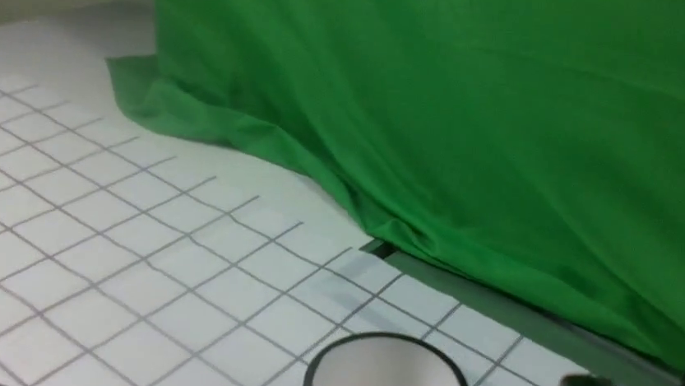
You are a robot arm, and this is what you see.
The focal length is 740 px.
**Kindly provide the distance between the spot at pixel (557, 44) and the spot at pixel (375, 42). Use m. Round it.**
0.14

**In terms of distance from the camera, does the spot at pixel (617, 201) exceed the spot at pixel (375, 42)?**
No

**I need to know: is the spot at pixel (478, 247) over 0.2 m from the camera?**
Yes

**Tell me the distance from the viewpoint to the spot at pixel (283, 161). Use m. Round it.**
0.63

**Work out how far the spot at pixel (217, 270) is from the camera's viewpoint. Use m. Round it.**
0.51

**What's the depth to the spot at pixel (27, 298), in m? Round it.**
0.47

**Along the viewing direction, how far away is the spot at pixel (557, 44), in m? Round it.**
0.46

